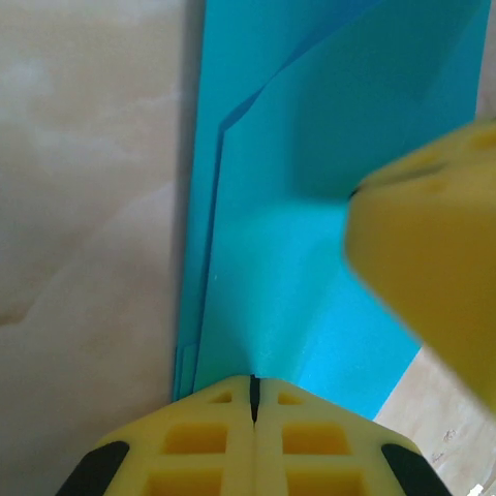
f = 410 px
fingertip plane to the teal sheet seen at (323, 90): 24 millimetres
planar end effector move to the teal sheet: right 15 millimetres, then up 65 millimetres
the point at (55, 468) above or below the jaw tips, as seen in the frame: below
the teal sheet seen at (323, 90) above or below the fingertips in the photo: above
